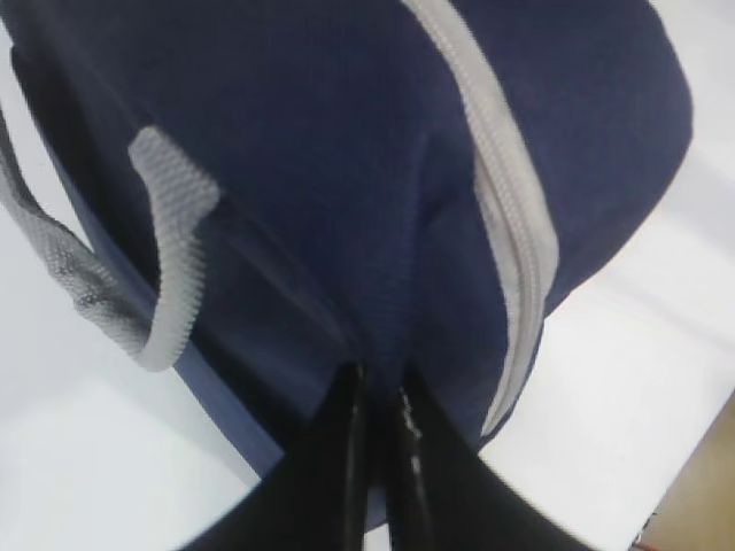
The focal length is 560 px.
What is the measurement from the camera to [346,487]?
0.075 metres

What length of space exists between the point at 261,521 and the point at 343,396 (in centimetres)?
3.5

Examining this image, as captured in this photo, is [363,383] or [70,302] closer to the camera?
[363,383]

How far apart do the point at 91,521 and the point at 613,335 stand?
28.8cm

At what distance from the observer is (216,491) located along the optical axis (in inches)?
10.69

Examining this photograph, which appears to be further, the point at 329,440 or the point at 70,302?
the point at 70,302

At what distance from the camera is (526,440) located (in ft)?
0.990

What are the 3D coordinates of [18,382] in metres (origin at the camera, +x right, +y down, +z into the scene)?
(-0.170, 0.061, 0.278)

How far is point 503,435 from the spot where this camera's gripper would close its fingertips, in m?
0.203

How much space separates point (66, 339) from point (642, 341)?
0.316m

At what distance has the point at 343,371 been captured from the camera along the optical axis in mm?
111

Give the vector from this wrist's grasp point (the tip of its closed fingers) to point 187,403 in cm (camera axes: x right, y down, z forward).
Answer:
(-9.3, 3.8, 16.4)

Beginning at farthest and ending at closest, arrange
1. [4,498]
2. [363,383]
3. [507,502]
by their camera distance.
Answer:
[4,498] → [363,383] → [507,502]

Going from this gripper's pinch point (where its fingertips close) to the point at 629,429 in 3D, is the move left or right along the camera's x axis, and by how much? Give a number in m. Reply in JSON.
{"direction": "right", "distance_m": 0.140}

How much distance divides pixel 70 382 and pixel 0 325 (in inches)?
1.89

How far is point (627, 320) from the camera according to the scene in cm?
33.6

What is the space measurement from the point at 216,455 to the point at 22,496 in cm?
8.6

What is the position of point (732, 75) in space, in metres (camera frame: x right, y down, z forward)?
(0.273, -0.136, 0.427)

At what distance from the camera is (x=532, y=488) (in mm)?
292

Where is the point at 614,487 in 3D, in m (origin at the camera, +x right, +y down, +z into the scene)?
(0.129, 0.120, 0.298)

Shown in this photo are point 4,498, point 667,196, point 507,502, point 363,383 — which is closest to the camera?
point 507,502

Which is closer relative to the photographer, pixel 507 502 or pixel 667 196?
pixel 507 502

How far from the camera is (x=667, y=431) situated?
1.028ft

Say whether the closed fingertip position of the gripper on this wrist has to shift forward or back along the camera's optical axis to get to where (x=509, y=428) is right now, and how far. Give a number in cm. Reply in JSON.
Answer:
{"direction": "forward", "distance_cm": 18.3}

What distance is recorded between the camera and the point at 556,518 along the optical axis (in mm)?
289

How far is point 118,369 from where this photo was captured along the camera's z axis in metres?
0.287

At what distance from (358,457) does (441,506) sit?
2.0cm
